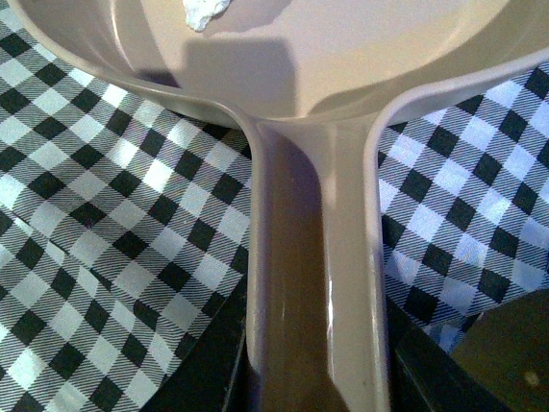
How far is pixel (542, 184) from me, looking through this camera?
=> 14.9 cm
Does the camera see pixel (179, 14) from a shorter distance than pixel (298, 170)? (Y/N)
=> N
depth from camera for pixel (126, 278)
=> 13.5 cm
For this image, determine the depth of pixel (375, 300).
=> 7.6 cm
